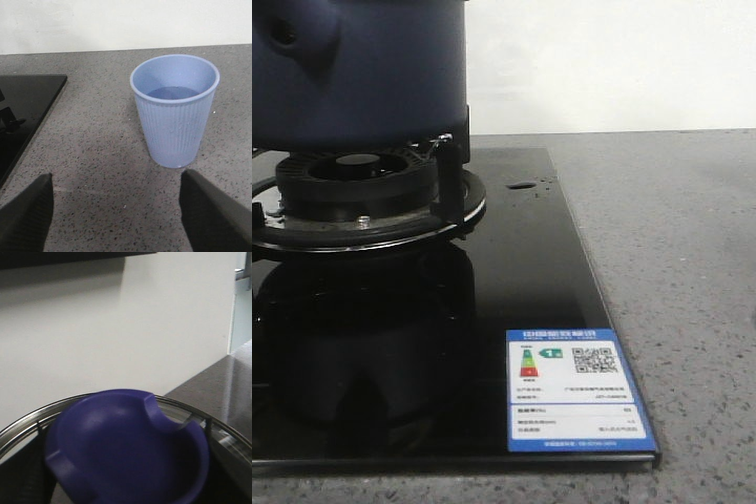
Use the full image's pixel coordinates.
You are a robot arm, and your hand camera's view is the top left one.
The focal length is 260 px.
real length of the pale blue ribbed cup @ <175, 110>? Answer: 11.7 cm
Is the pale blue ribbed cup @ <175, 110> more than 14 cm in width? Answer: no
